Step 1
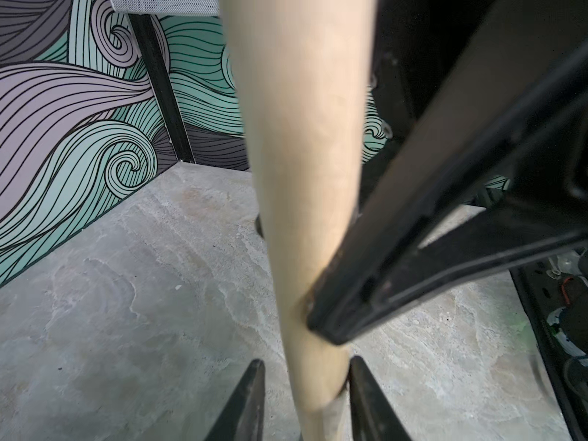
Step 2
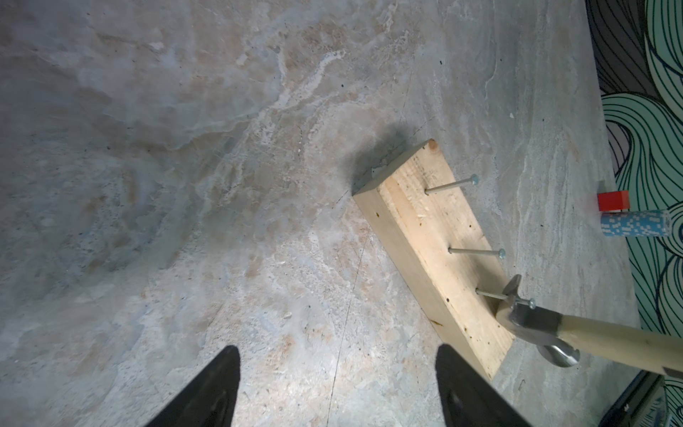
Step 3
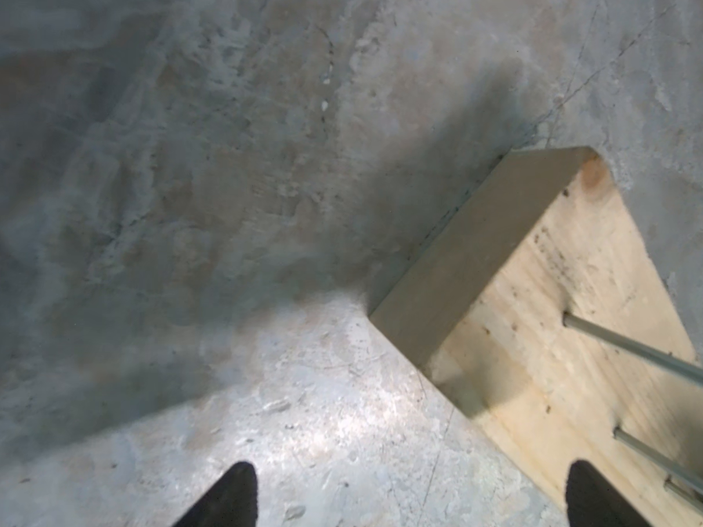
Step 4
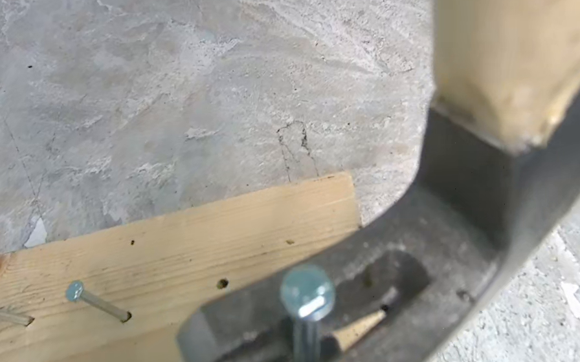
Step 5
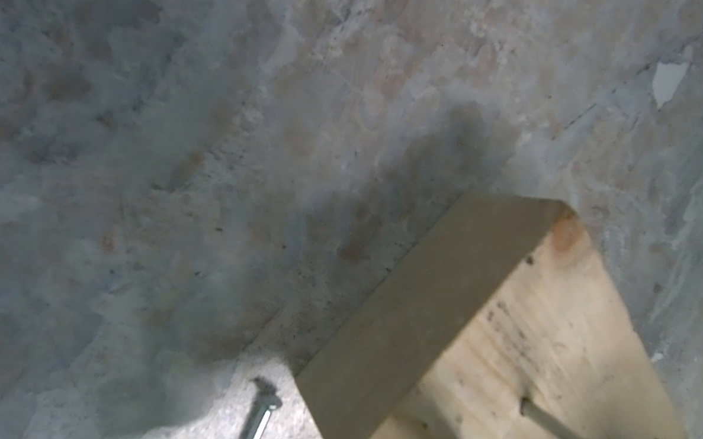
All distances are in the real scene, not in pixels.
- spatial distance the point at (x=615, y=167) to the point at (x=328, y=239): 0.12 m
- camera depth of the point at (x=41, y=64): 0.09 m
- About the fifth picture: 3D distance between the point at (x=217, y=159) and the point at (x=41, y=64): 0.04 m
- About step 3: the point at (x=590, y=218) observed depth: 0.11 m
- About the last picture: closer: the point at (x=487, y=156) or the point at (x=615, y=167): The point at (x=487, y=156)
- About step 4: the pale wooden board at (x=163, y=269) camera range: 0.23 m
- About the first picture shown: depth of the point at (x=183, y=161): 0.70 m
